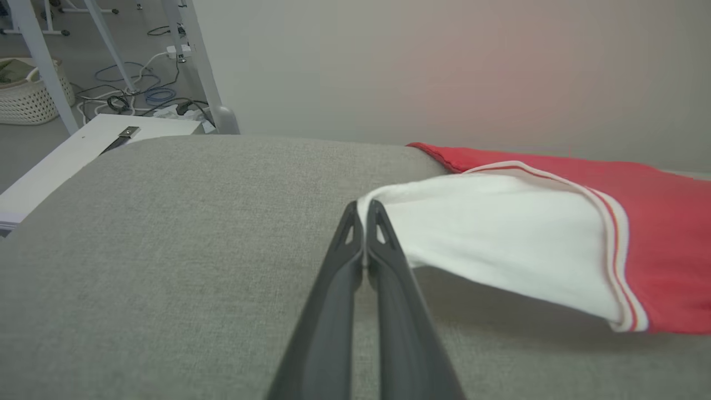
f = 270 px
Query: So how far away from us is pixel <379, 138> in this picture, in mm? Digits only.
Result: 565
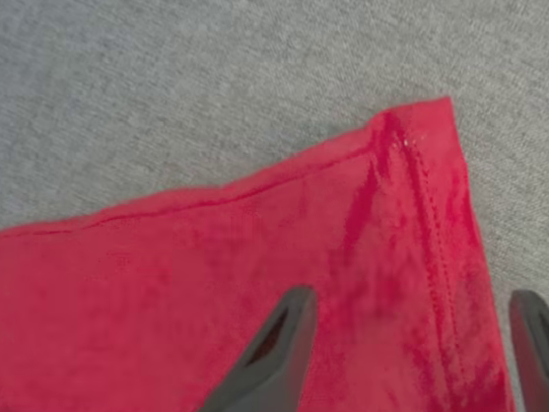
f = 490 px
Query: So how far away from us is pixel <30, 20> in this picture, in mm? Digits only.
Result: 150
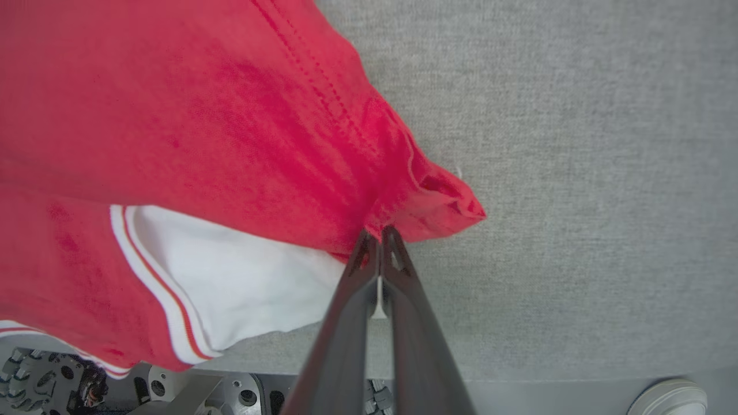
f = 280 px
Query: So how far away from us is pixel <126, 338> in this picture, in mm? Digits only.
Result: 142
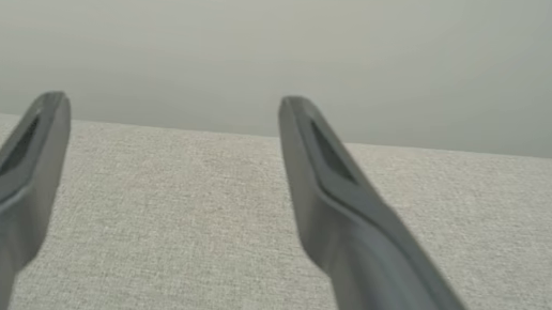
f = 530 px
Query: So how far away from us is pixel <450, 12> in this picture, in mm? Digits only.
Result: 584
